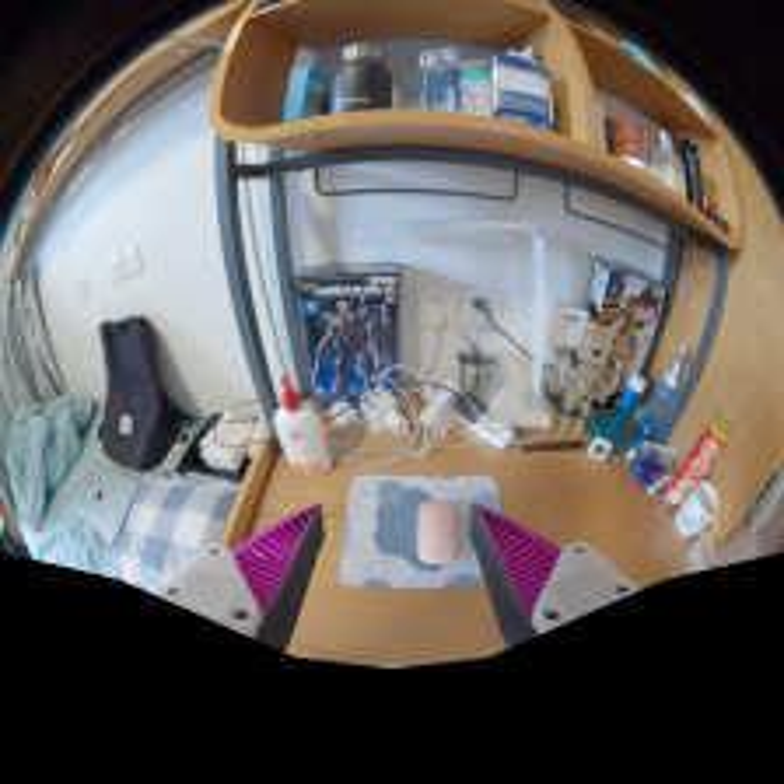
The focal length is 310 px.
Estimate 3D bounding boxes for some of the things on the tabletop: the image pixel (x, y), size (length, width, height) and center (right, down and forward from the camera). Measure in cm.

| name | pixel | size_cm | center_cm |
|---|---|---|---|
| white bottle with red cap | [299, 428] | [9.2, 4.8, 18.7] | [-16.5, 9.6, 57.3] |

